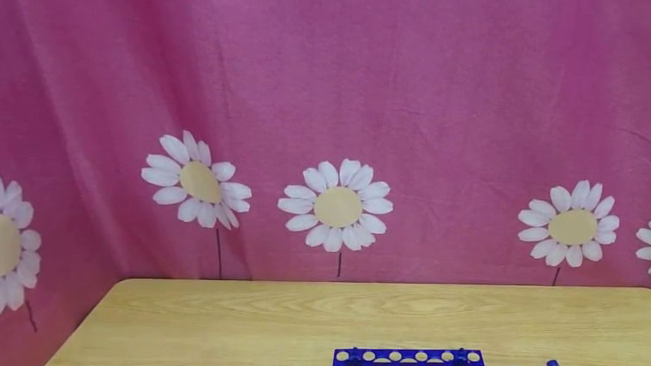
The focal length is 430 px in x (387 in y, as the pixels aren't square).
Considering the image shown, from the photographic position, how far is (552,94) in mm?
578

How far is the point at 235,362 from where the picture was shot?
620 mm

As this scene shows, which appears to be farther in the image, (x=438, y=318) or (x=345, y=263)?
(x=345, y=263)

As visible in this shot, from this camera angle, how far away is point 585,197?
63.9cm

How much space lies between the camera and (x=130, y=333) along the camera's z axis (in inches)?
27.11

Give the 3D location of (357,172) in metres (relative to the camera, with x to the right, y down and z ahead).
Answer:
(0.052, -0.018, 0.695)

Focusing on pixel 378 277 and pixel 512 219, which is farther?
pixel 378 277

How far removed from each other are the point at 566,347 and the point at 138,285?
2.393ft

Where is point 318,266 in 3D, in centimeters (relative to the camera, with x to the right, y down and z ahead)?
(-1.2, 16.6, 77.1)

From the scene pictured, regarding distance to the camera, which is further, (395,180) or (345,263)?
(345,263)

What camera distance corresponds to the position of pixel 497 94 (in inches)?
23.81

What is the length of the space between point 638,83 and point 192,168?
68.7 cm

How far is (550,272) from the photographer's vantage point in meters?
0.72

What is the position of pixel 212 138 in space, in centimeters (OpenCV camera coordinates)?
(-15.9, -6.8, 66.3)

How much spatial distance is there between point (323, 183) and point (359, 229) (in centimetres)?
11.3

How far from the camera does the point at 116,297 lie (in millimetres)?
768

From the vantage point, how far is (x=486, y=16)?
0.56m

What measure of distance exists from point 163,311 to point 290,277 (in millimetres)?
212

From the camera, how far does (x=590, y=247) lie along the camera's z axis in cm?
67.5

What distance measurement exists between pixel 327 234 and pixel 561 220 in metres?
0.40

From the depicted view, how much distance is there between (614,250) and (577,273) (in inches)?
3.05
